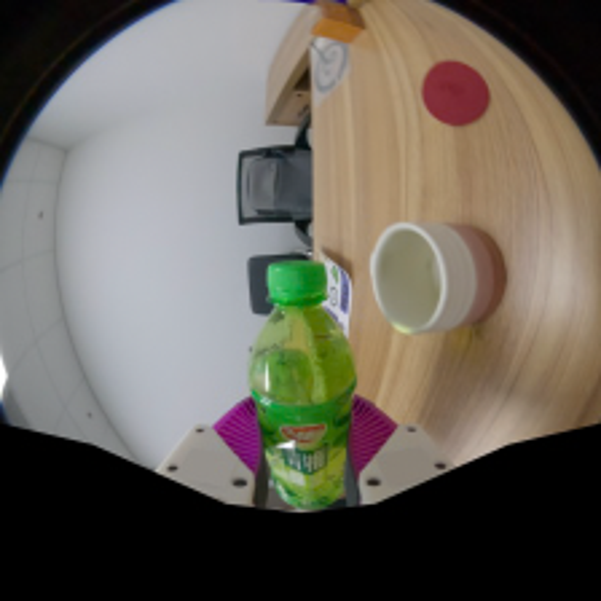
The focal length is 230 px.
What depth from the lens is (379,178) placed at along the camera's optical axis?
258mm

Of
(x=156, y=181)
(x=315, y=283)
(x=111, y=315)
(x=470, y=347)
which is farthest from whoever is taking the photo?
(x=111, y=315)

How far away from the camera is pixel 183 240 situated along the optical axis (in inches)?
55.42

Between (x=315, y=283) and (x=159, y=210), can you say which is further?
(x=159, y=210)

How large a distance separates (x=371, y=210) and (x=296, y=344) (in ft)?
0.839

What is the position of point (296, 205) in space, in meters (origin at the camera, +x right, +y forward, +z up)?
(-0.025, 0.983, 0.416)

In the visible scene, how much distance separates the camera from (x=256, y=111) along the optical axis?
1.237 metres

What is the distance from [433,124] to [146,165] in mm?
1744

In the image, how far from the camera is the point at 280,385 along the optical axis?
0.093m

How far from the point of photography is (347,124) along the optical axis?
29.5 centimetres

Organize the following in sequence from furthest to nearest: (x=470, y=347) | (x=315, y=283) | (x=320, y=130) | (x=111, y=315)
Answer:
(x=111, y=315) > (x=320, y=130) > (x=470, y=347) > (x=315, y=283)

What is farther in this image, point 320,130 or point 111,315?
point 111,315

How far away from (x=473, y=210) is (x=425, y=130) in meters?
0.101

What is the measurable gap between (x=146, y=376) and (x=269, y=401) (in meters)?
2.094

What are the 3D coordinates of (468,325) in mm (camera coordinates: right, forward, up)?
(144, 165, -23)

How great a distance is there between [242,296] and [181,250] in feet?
1.813

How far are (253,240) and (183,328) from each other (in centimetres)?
83.3

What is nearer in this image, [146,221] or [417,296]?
[417,296]

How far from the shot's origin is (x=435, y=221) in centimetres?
18.7

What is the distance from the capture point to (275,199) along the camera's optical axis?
0.989m

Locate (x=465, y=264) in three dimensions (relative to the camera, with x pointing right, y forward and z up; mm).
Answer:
(95, 110, 20)

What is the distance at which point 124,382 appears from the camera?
1.542 metres

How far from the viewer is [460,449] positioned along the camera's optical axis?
0.155 m
